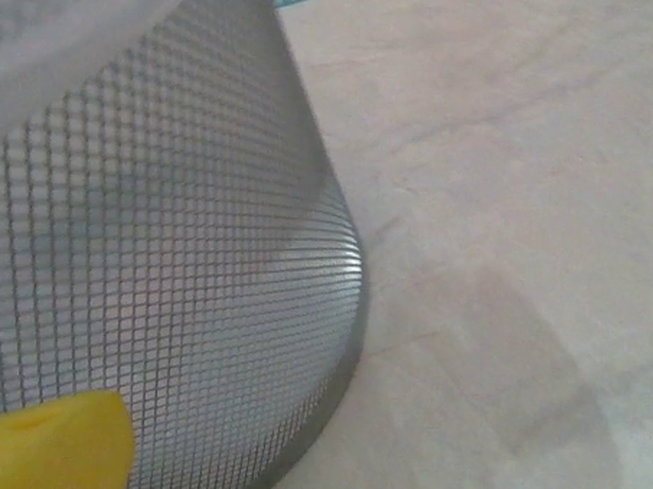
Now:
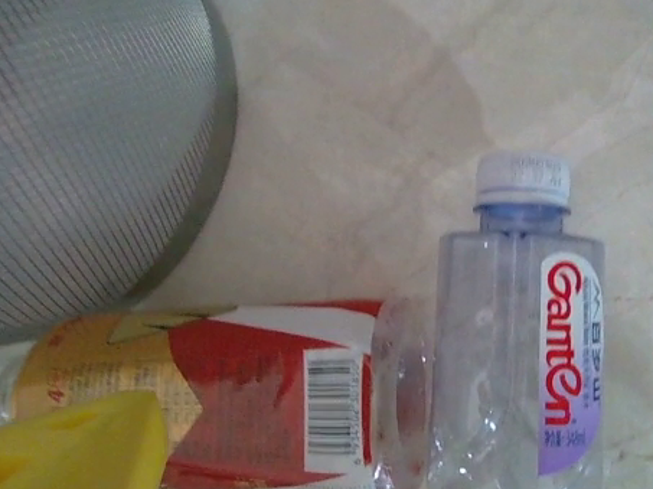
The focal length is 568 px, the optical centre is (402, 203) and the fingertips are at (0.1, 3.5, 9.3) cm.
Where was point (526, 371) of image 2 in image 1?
out of view
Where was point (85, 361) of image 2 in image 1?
out of view
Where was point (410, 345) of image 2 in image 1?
out of view
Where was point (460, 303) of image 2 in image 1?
out of view
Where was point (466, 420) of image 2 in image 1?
out of view
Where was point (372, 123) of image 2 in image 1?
[494, 442]
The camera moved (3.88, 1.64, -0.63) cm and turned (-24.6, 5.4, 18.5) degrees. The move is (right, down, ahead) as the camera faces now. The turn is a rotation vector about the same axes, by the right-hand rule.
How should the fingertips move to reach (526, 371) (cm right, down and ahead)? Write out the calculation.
Match in image 1: out of view, so can't triangulate
Depth by eye ≈ 16.5 cm
Right of the camera = (x − centre x) × depth / focal length = (526 − 402) × 16.5 / 568 = 3.6 cm
Down from the camera = (y − centre y) × depth / focal length = (371 − 203) × 16.5 / 568 = 4.9 cm
Offset = (right, down, depth) − fingertips = (3.6, 4.9, 16.5) − (0.1, 3.5, 9.3) = (3.5, 1.4, 7.2) cm
Would closing now pinch that exact spot? no
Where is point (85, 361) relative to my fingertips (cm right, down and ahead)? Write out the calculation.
Match in image 1: out of view, so can't triangulate
Depth by eye ≈ 19.6 cm
Right of the camera ≈ -11.1 cm
Down from the camera ≈ 5.5 cm
Offset = (right, down, depth) − fingertips = (-11.1, 5.5, 19.6) − (0.1, 3.5, 9.3) = (-11.2, 2.0, 10.3) cm
Would closing now pinch that exact spot? no
